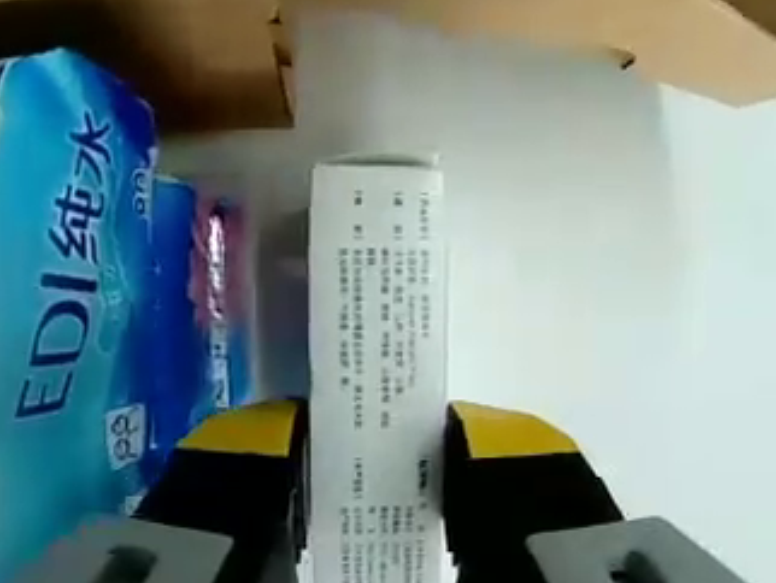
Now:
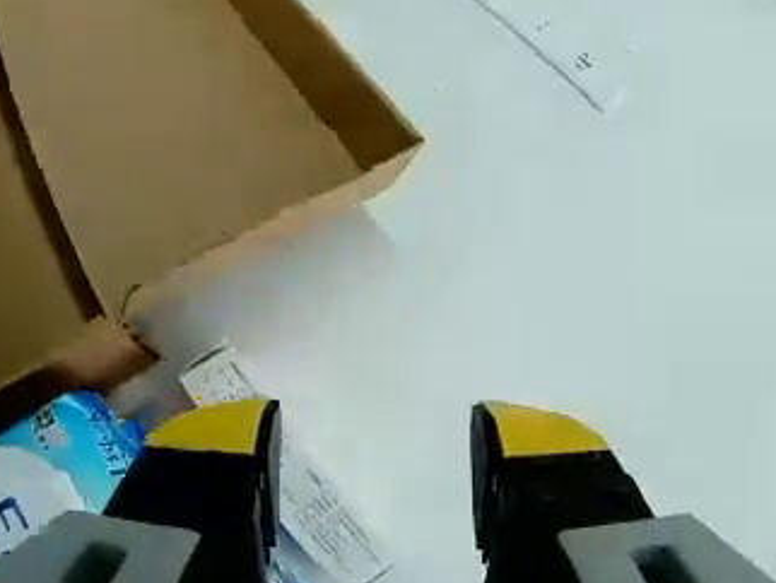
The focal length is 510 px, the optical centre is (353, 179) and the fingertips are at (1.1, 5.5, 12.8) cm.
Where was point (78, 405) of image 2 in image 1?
[75, 94]
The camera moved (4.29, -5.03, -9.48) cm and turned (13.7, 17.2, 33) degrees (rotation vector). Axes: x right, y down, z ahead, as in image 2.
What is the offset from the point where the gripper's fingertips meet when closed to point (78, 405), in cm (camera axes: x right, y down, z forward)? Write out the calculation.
Match in image 1: (75, 94)
Lens distortion: too large to triangulate
Estimated depth: about 14.2 cm
Right of the camera: about -9.4 cm
Down from the camera: about 7.7 cm
From the fingertips = (right, down, depth) - fingertips = (-9.4, 7.7, 14.2) - (1.1, 5.5, 12.8) = (-10.5, 2.2, 1.4) cm
Between the fingers? no
